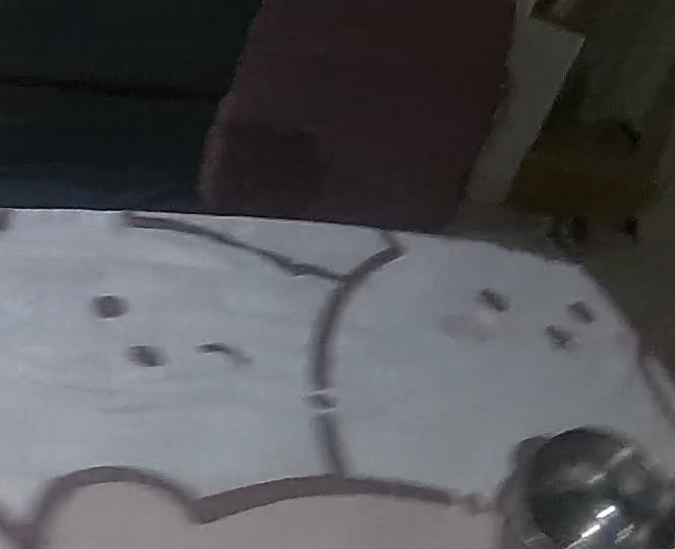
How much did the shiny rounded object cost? Can't tell from the photo.
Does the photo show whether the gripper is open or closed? No, the gripper's jaws can't be made out clearly enough to tell.
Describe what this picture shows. A blurry view of a pale surface printed with simple cartoon faces and thick brown outlines, with a shiny rounded object at the lower right and dark maroon and blackish areas behind.
I'd like the distance from the camera to the surface at 272,546. Use feet. Tell me briefly. 1.1 ft or so.
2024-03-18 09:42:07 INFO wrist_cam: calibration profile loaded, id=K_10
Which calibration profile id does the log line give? The log line gives the profile id K_10.
